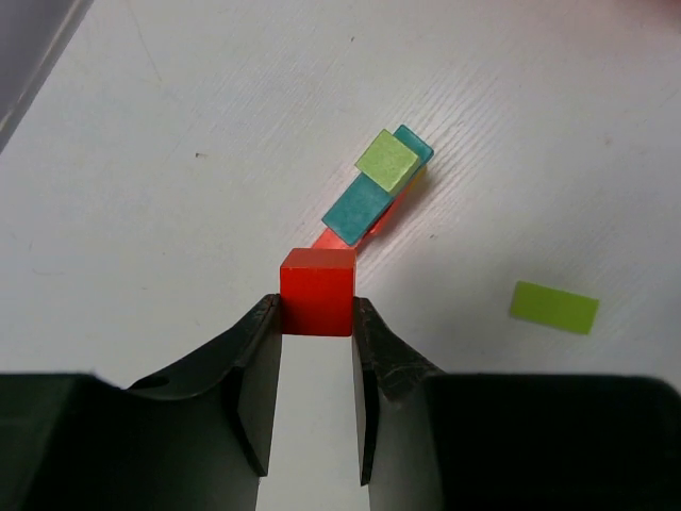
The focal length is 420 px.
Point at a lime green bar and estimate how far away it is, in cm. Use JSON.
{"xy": [537, 303], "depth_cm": 28.4}
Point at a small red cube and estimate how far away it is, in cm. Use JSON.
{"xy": [315, 276], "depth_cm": 14.3}
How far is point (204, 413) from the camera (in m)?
0.06
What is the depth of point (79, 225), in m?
0.38
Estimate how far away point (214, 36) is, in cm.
33.6
